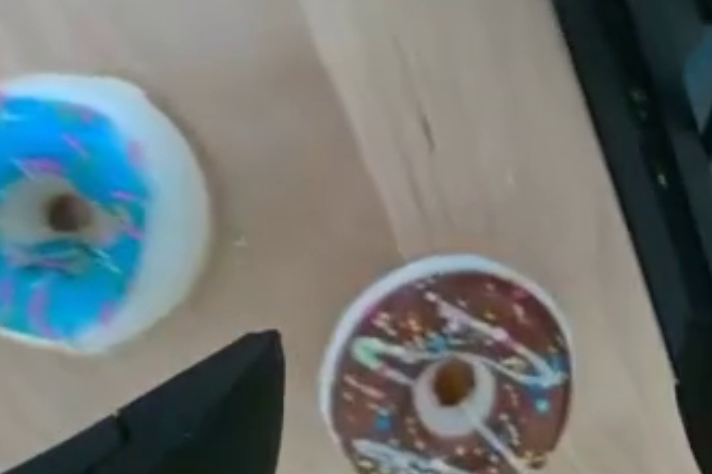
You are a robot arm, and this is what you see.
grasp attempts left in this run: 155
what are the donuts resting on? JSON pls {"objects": "donuts", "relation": "on", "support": "light wood-look surface"}
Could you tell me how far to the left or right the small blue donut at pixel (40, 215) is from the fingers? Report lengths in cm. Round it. left: 8 cm
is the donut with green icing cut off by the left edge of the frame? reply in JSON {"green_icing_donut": false, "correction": "the donut at the left has blue icing, not green", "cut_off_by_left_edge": true}
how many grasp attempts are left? There are 155 grasp attempts left.
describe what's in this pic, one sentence A blue-iced donut and a brown-iced one with sprinkles sit on a light wood-look surface, with black gripper parts at the bottom and a dark object along the right edge.
